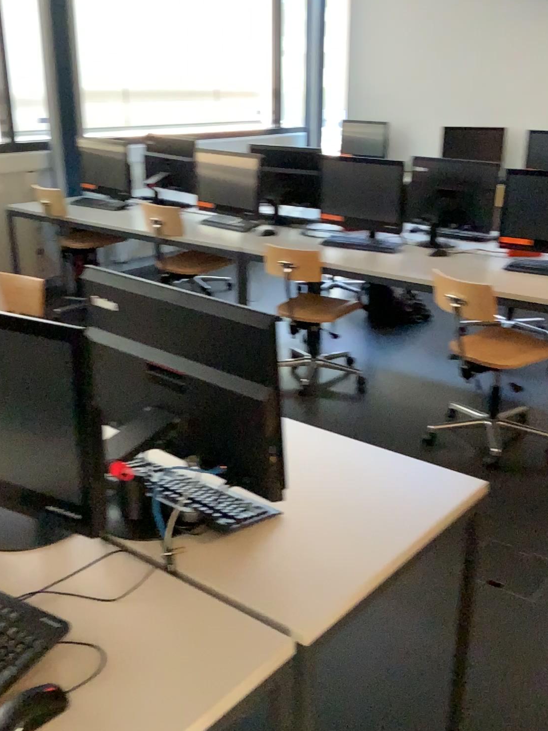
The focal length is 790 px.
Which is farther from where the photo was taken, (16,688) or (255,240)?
(255,240)

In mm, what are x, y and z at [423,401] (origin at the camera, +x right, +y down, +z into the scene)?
(787, 189, 4166)

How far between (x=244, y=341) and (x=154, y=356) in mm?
248

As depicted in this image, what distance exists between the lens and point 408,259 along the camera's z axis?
4.07 metres

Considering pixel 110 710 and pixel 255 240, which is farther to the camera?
pixel 255 240

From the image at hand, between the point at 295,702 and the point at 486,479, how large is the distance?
2.21 metres

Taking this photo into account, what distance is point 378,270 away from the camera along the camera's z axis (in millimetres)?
4083

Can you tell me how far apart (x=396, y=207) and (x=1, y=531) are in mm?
3458

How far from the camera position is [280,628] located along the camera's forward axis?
1331 millimetres

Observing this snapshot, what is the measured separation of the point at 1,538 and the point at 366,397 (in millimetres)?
2831

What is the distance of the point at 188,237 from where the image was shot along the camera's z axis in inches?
183

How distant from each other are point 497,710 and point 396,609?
0.49m

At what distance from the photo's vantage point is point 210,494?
63.9 inches

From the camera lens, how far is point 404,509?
67.4 inches

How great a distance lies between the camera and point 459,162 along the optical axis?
14.9 feet

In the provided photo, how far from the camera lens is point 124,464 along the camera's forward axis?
1.57m

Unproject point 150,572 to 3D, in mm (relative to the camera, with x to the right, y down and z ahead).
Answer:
(-231, 389, 1486)

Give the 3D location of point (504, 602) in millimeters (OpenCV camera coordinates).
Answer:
(759, 779, 2568)

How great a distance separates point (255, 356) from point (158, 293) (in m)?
0.28

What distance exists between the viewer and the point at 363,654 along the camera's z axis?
90.7 inches
